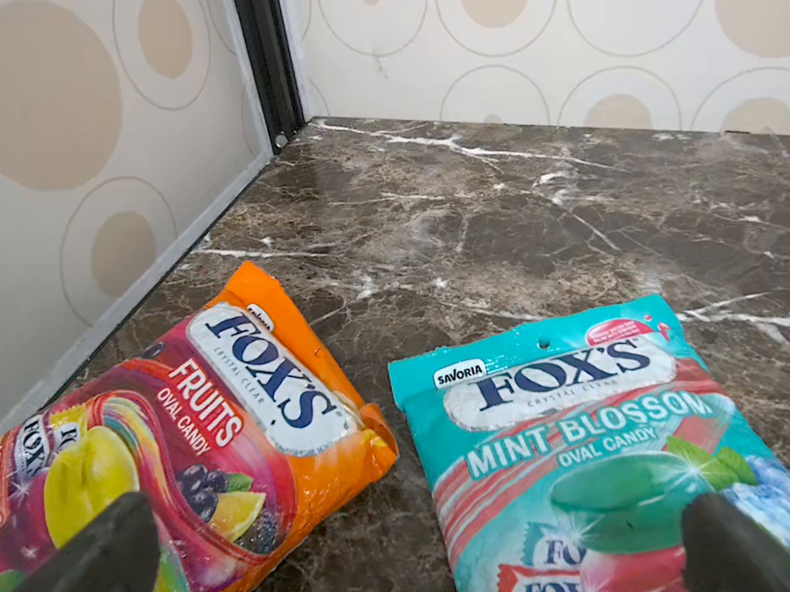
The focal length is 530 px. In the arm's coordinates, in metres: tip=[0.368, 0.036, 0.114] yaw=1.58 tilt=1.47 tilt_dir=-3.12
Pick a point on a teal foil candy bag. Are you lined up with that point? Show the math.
Teal foil candy bag: at (573, 427)
Where the gripper would land if lowered vertically: below the image
Gap right in the image ≈ 0.053 m
Gap up in the image ≈ 0.076 m
Image right, in the arm's axes = (cos(yaw), sin(yaw)) = (cos(1.58), sin(1.58)) = (-0.009, 1.000)
Image up, in the arm's axes = (-sin(yaw), cos(yaw)) = (-1.000, -0.009)
Move = gap right × image right + gap up × image up = 0.053 × (-0.009, 1.000) + 0.076 × (-1.000, -0.009) = (-0.076, 0.052) m
New position = tip + move = (0.368, 0.036) + (-0.076, 0.052) = (0.292, 0.088) m
Distance to move = √((-0.076)² + 0.052²) = 0.092 m
Lined up (within 0.02 m)? 0.092 ≥ 0.02, so no
